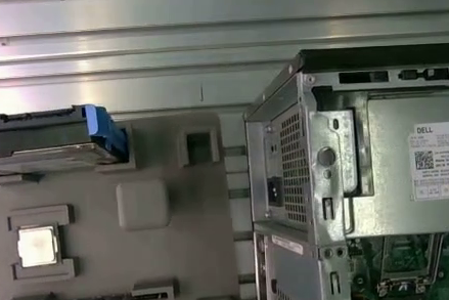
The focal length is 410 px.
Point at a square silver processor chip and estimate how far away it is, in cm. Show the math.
Pixel: (38, 241)
Opposite edges: (17, 248), (57, 244)
Apparent size = √((57 − 17)² + (248 − 244)²) = 40 px
Physical size ≈ 3.5 cm
Distance = focal length × physical size ÷ apparent size = 410 × 3.5 ÷ 40 = 35.9 cm
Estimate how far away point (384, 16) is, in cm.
39.0
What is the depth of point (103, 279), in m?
0.364
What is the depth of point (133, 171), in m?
0.368
